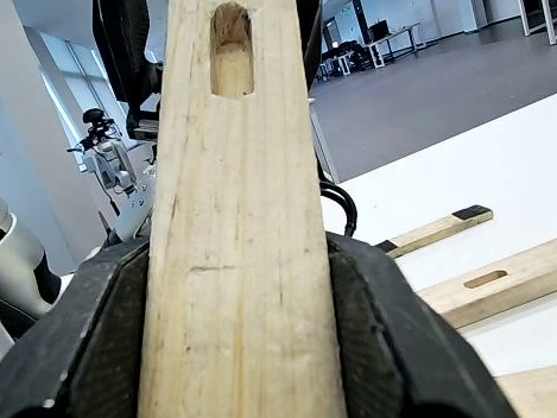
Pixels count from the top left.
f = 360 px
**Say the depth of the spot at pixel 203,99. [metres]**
0.093 m

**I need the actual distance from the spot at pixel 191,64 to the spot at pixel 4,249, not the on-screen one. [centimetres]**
26.3 cm

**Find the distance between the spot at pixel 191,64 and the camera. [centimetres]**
9.6 cm

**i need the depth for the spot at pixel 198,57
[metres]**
0.097 m

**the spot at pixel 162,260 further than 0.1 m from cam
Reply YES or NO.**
NO

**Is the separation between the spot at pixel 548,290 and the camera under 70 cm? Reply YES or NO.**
YES

